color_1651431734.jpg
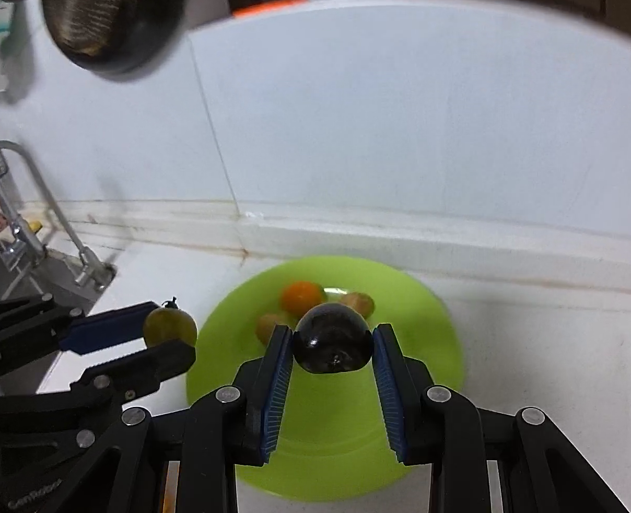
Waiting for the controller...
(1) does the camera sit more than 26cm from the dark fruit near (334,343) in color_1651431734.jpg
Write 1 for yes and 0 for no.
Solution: 0
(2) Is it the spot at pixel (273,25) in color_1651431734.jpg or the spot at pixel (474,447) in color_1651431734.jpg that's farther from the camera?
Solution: The spot at pixel (273,25) in color_1651431734.jpg.
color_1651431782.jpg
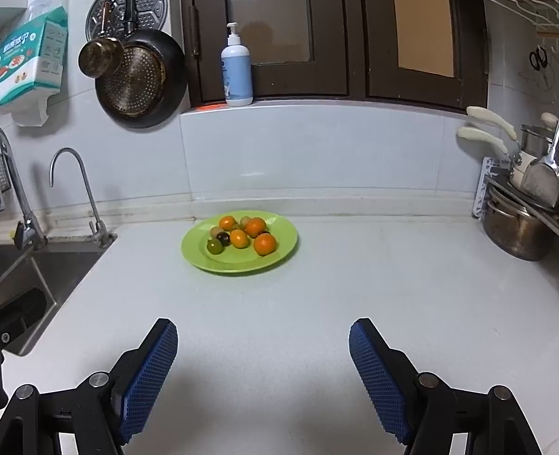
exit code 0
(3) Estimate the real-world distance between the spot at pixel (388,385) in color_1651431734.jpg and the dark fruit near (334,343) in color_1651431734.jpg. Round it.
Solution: About 3cm.
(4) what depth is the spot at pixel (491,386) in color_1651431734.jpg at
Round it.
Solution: About 21cm.
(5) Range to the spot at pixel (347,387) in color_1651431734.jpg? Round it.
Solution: About 23cm.
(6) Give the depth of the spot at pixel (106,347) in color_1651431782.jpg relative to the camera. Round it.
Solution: About 32cm.
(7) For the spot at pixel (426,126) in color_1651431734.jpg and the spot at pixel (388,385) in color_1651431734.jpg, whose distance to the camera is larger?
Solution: The spot at pixel (426,126) in color_1651431734.jpg.
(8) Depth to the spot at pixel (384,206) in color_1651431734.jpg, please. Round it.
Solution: About 29cm.
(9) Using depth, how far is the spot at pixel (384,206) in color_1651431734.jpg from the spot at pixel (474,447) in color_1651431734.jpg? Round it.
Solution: About 25cm.
